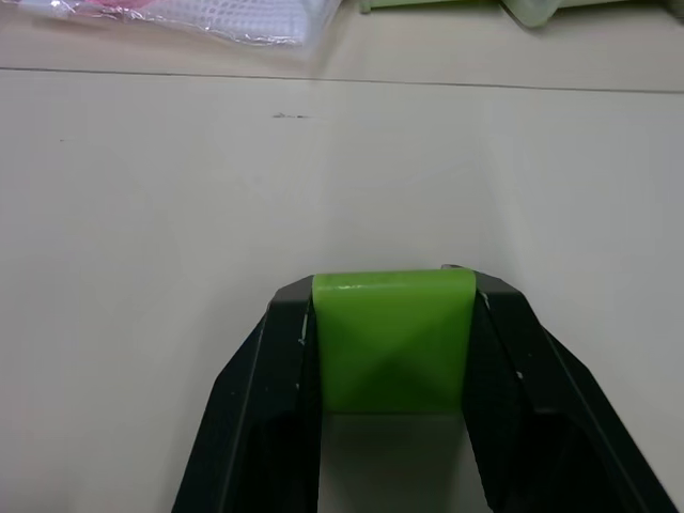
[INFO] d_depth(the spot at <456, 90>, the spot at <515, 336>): 94 millimeters
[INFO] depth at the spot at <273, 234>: 119 millimeters
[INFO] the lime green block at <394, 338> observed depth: 77 millimeters
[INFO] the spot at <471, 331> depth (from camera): 76 millimeters
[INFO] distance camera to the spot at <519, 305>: 70 millimeters
